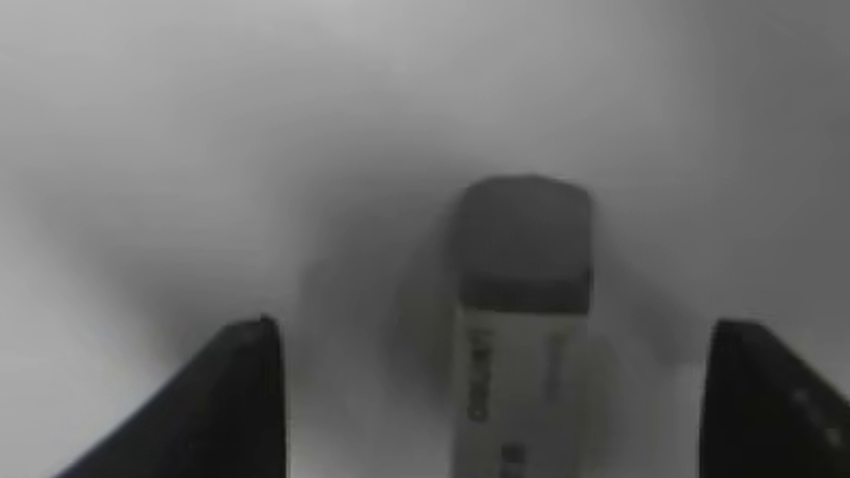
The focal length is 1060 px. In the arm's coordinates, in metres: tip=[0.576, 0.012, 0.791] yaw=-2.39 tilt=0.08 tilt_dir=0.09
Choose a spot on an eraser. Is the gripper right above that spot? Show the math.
Eraser: at (517, 425)
Spot straight below the gripper: (489, 370)
Gap right in the picture ≈ 0.002 m
Gap up in the picture ≈ -0.008 m
Picture right, in the arm's axes = (cos(yaw), sin(yaw)) = (cos(-2.39), sin(-2.39)) = (-0.731, -0.683)
Picture up, in the arm's axes = (-sin(yaw), cos(yaw)) = (0.683, -0.731)
Move = gap right · picture right + gap up · picture up = 0.002 · (-0.731, -0.683) + (-0.008) · (0.683, -0.731) = (-0.007, 0.004) m
New position = tip + move = (0.576, 0.012) + (-0.007, 0.004) = (0.569, 0.016) m
Length of the move = √((-0.007)² + 0.004²) = 0.008 m
Lined up (within 0.02 m)? 0.008 < 0.02, so yes
